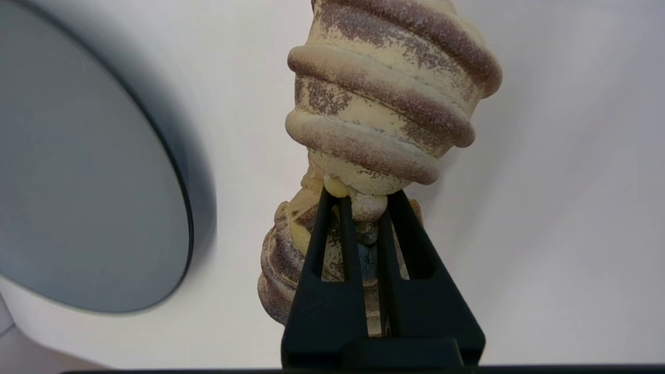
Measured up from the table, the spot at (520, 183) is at 0 mm.
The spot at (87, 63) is 16 mm above the table.
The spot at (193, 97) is 0 mm above the table.
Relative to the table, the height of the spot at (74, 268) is 20 mm.
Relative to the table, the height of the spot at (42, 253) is 19 mm.
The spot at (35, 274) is 26 mm above the table.
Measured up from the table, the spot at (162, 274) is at 22 mm.
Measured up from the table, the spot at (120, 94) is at 16 mm.
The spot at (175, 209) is 18 mm above the table.
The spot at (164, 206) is 15 mm above the table.
